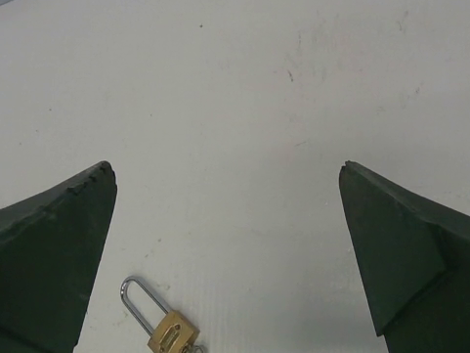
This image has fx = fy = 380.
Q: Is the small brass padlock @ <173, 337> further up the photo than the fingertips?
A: No
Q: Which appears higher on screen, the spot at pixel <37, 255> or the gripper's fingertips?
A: The gripper's fingertips
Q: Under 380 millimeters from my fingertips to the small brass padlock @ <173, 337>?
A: Yes
